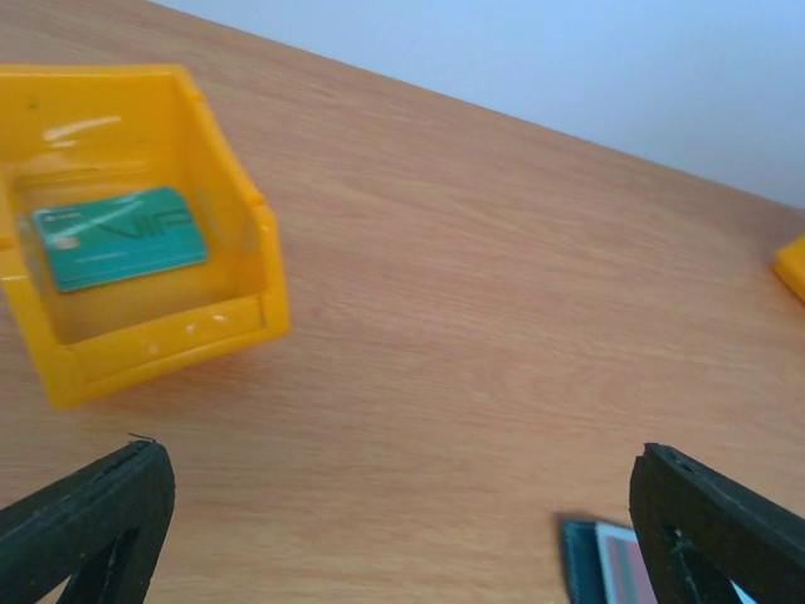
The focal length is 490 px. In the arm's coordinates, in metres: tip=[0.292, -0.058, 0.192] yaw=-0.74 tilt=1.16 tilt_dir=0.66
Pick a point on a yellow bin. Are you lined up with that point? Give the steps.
Yellow bin: pixel (88, 132)
Where the gripper would land if it went straight down: (261, 597)
Gap right in the image ≈ -0.155 m
Gap up in the image ≈ 0.232 m
Image right, in the arm's axes = (cos(yaw), sin(yaw)) = (cos(-0.74), sin(-0.74)) = (0.738, -0.674)
Image up, in the arm's axes = (-sin(yaw), cos(yaw)) = (0.674, 0.738)
Move = gap right · image right + gap up · image up = -0.155 · (0.738, -0.674) + 0.232 · (0.674, 0.738) = (0.042, 0.276) m
Target = tip + move = (0.292, -0.058) + (0.042, 0.276) = (0.334, 0.218) m
Distance to move = √(0.042² + 0.276²) = 0.279 m
Lined up (within 0.02 m)? 0.279 ≥ 0.02, so no
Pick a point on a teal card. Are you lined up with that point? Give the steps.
Teal card: pixel (138, 233)
Where the gripper would land if it went straight down: (261, 597)
Gap right in the image ≈ -0.114 m
Gap up in the image ≈ 0.193 m
Image right, in the arm's axes = (cos(yaw), sin(yaw)) = (cos(-0.74), sin(-0.74)) = (0.738, -0.674)
Image up, in the arm's axes = (-sin(yaw), cos(yaw)) = (0.674, 0.738)
Move = gap right · image right + gap up · image up = -0.114 · (0.738, -0.674) + 0.193 · (0.674, 0.738) = (0.046, 0.219) m
Target = tip + move = (0.292, -0.058) + (0.046, 0.219) = (0.338, 0.161) m
Distance to move = √(0.046² + 0.219²) = 0.224 m
Lined up (within 0.02 m)? 0.224 ≥ 0.02, so no
